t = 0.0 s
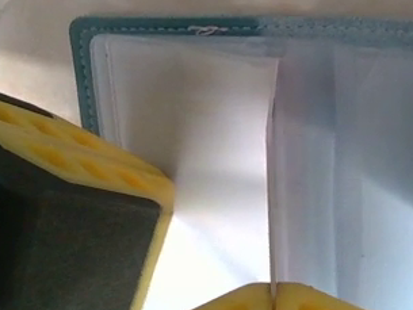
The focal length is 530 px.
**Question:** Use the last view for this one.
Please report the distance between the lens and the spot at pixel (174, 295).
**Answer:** 173 millimeters

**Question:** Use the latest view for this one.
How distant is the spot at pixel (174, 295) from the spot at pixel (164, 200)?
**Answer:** 57 millimeters

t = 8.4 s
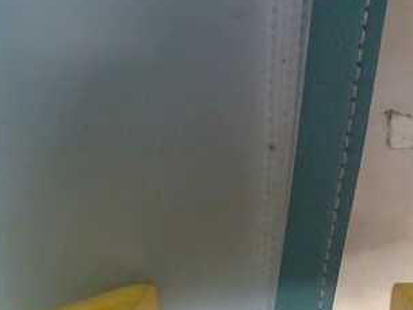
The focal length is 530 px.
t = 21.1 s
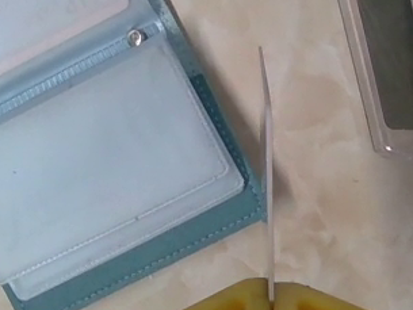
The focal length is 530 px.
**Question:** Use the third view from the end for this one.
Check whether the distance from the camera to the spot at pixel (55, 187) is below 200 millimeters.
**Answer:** yes

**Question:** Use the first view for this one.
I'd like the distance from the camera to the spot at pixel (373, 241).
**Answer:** 135 millimeters

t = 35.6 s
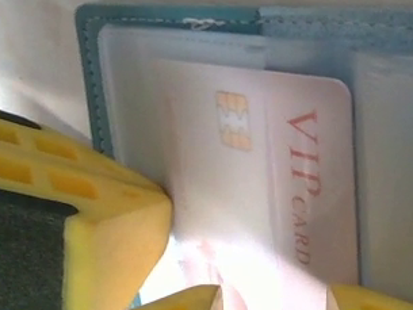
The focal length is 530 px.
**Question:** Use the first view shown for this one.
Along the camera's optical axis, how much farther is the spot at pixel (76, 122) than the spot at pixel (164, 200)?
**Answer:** 44 millimeters

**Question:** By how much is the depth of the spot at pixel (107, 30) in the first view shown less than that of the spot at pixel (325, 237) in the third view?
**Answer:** 63 millimeters

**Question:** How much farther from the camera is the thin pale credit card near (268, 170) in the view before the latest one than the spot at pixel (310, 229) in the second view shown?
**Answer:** 109 millimeters

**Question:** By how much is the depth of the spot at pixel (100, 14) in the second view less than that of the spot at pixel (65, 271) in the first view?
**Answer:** 21 millimeters

